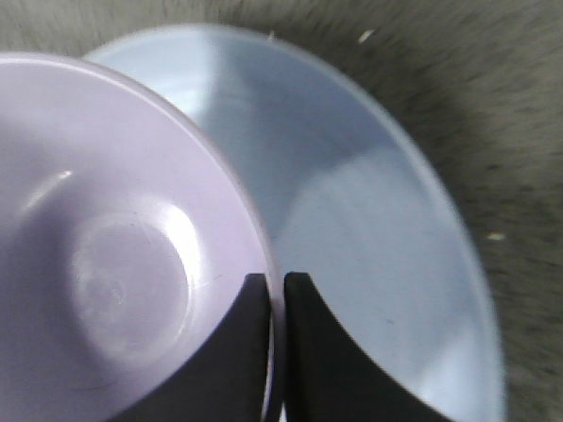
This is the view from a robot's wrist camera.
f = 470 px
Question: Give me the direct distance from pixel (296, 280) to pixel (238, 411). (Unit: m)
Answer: 0.051

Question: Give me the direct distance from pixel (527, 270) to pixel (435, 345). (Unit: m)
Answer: 0.038

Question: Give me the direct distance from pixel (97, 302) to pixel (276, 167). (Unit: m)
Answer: 0.079

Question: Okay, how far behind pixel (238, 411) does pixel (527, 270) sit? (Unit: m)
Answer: 0.086

